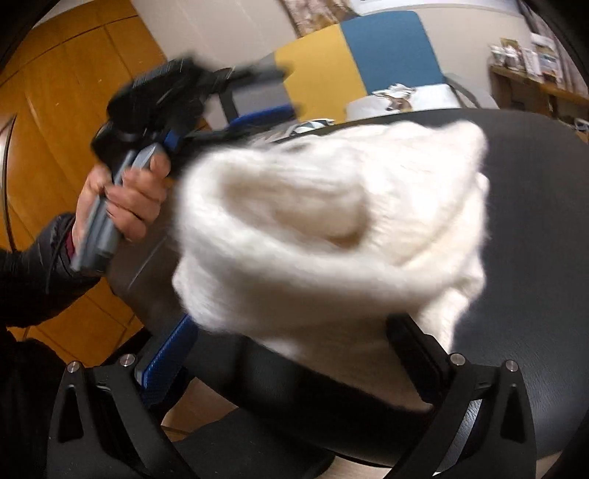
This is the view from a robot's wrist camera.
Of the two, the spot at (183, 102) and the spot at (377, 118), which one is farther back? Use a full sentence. Comparing how far the spot at (183, 102) and the spot at (377, 118) are from the camera, the farther is the spot at (377, 118).
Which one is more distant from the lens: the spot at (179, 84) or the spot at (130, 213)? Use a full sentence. Seen from the camera, of the spot at (179, 84) and the spot at (130, 213) the further one is the spot at (130, 213).
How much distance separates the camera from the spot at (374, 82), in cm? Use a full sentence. The spot at (374, 82) sits 76 centimeters from the camera.
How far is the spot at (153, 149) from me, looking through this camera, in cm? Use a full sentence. The spot at (153, 149) has a depth from the camera of 13 centimeters.
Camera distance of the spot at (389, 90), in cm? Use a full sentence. The distance from the camera to the spot at (389, 90) comes out to 70 centimeters.
